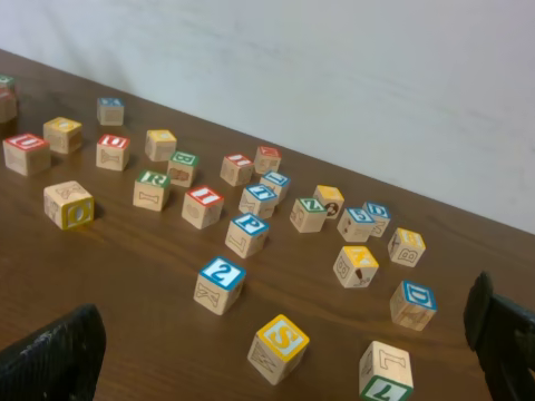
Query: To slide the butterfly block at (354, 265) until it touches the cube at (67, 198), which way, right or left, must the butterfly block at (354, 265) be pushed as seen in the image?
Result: left
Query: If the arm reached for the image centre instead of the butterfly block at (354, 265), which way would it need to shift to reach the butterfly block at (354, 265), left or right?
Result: right
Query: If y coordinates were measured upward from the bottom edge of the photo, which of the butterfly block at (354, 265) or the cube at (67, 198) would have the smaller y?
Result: the butterfly block
